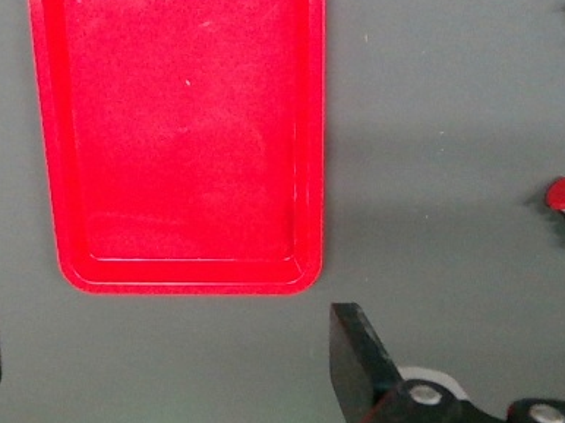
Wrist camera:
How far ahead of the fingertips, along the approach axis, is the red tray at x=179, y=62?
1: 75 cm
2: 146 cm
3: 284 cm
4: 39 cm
4
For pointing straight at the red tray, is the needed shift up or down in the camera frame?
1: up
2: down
1
